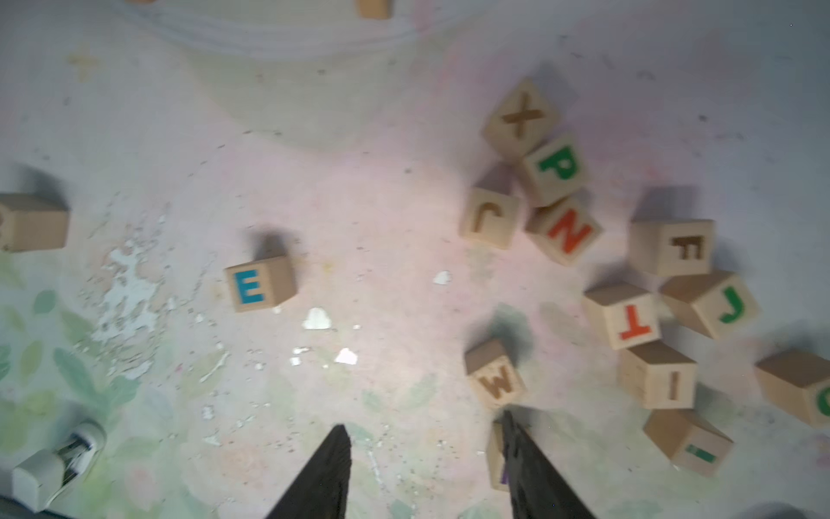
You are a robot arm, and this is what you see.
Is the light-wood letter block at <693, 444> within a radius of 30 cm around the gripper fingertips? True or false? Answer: true
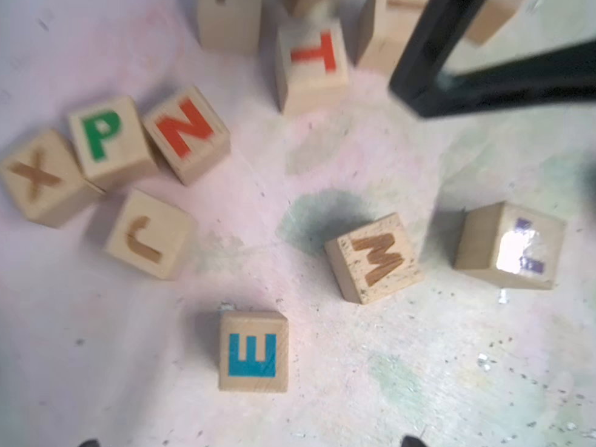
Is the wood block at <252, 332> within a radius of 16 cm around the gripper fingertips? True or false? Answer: true
